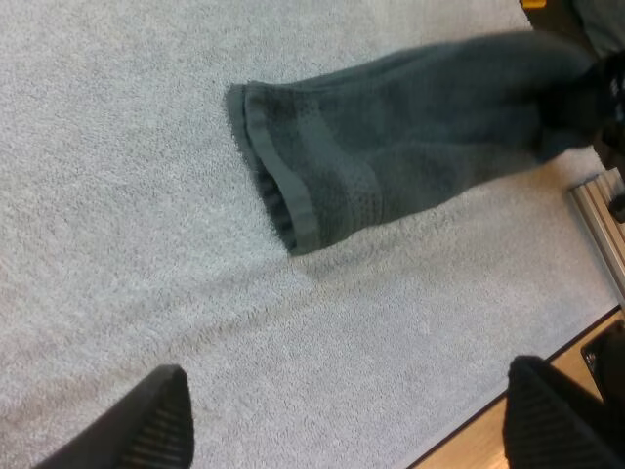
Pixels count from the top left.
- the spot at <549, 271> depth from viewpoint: 56.3 cm
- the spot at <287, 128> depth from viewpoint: 45.7 cm
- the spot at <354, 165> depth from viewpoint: 46.9 cm
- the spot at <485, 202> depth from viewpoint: 54.9 cm
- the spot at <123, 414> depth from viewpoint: 7.8 cm
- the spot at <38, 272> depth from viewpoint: 34.1 cm
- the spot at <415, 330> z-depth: 46.4 cm
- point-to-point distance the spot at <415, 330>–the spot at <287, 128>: 18.5 cm
